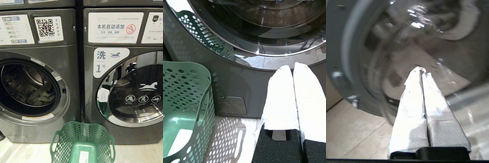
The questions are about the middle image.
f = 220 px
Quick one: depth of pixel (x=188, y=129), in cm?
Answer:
Maybe 89 cm.
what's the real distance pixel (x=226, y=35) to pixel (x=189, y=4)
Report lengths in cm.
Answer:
It's about 11 cm.
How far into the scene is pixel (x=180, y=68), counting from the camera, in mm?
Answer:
Its depth is about 722 mm.
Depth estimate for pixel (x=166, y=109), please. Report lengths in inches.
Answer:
It's 36 in away.
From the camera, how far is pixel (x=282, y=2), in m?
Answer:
It's about 0.51 m away.
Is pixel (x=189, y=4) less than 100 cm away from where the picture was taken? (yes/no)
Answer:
Yes
